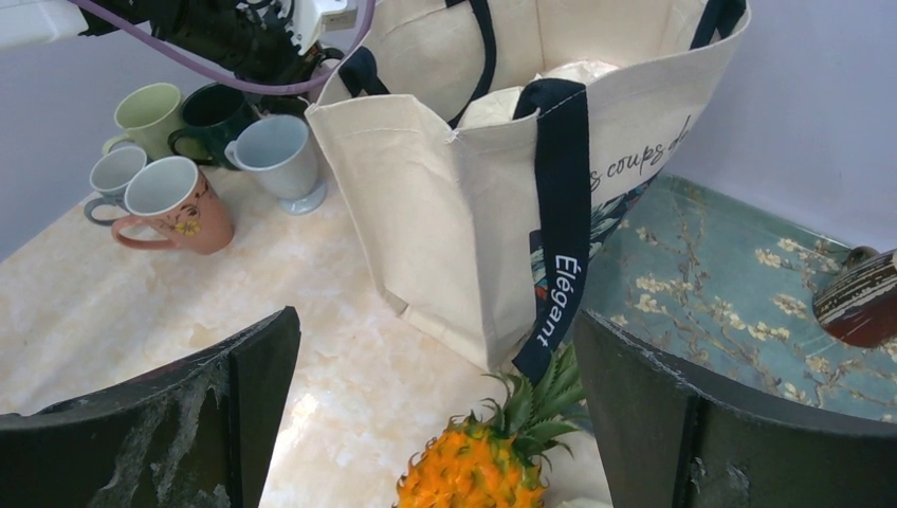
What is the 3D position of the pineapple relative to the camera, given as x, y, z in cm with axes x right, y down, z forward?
(2.0, 14.6, 31.4)

